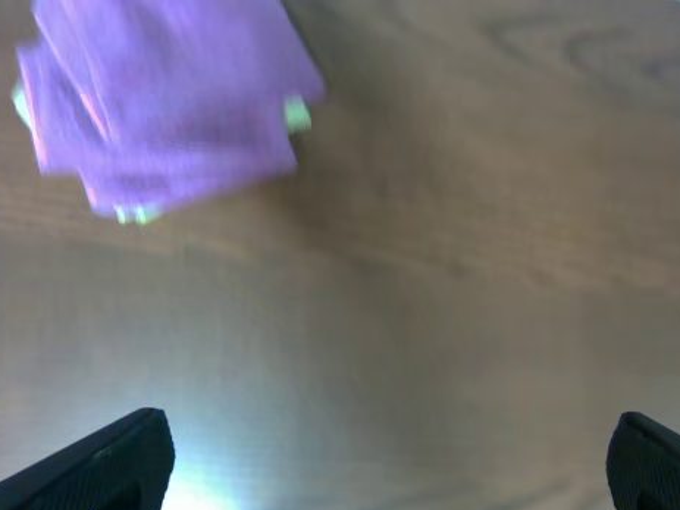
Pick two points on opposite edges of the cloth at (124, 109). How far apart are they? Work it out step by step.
True size: about 18.0 cm
Endpoints: (27, 109), (304, 109)
Size in pixels = 304 - 27 = 277 px
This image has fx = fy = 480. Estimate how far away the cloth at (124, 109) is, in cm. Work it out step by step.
Distance from the camera = focal length * true size / size in pixels = 480 * 18.0 / 277 = 31.2 cm
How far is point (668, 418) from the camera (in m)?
0.470
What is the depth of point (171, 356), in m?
0.350
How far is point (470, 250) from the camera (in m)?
0.434
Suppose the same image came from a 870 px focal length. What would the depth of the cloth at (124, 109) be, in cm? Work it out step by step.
Distance from the camera = focal length * true size / size in pixels = 870 * 18.0 / 277 = 56.5 cm
